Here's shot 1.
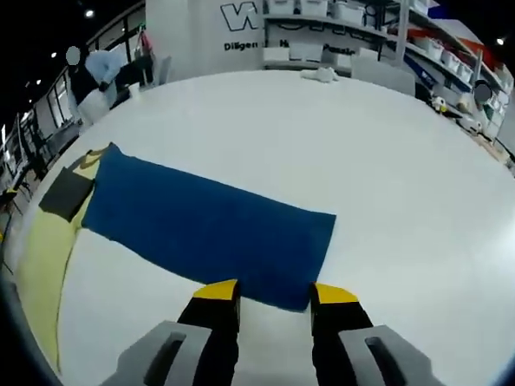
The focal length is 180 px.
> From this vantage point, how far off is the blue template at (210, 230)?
approximately 6.1in
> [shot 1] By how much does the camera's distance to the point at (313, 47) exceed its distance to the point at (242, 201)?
approximately 53.3in
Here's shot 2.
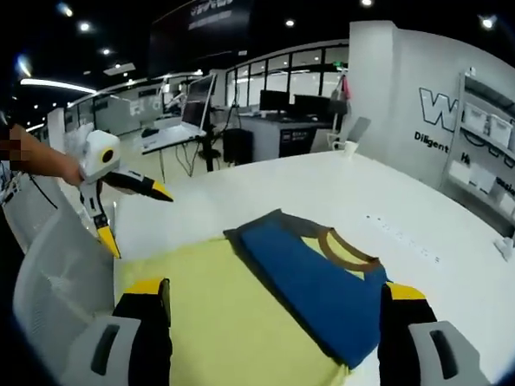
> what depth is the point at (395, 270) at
approximately 10.1in
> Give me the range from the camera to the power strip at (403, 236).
approximately 13.4in
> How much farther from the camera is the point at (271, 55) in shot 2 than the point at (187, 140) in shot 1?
147.3in
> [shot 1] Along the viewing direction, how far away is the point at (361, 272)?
approximately 4.7in
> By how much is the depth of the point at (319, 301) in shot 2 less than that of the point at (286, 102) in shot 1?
6.3in
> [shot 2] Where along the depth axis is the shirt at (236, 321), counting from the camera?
approximately 8.1in
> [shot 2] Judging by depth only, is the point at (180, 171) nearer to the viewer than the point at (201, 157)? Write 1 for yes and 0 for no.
1
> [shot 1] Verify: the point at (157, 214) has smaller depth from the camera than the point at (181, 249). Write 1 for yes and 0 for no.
0
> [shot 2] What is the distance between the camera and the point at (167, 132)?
approximately 30.9in
